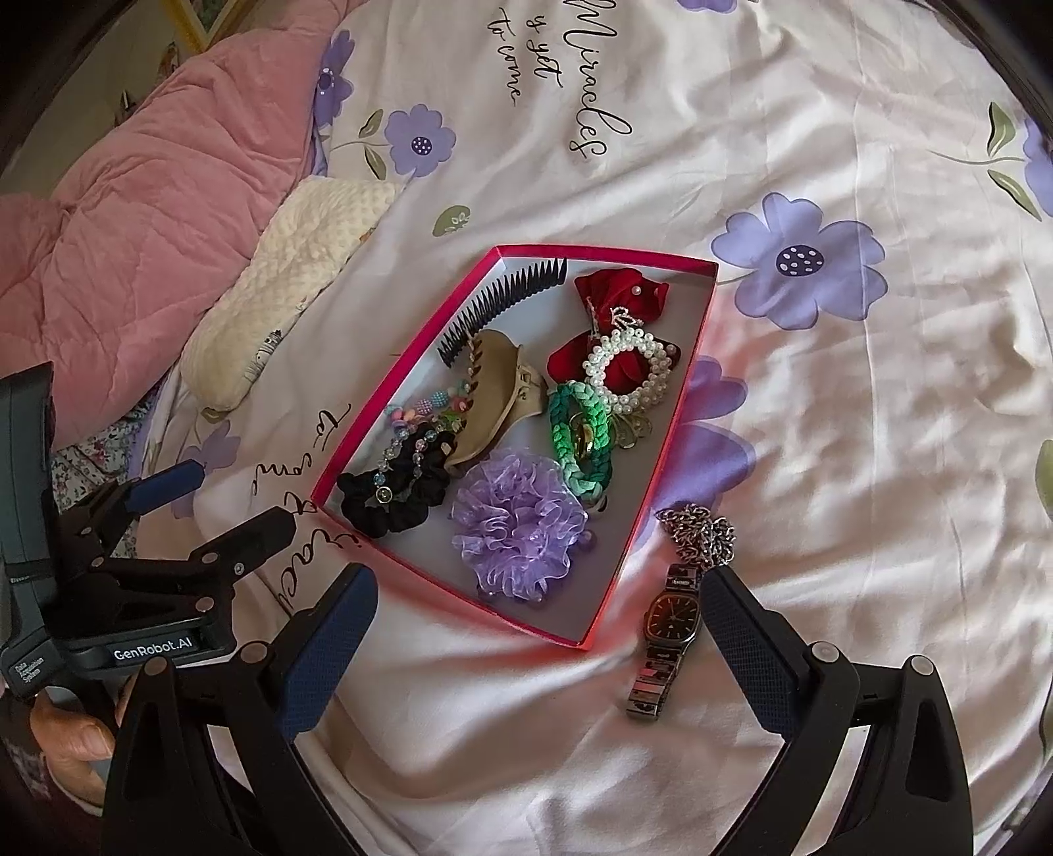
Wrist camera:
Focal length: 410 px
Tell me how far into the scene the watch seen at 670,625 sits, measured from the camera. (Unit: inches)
7.2 in
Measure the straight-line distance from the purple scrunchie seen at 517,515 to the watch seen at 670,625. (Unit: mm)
98 mm
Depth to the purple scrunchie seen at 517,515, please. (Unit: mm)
209 mm
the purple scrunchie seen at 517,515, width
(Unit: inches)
2.6 in
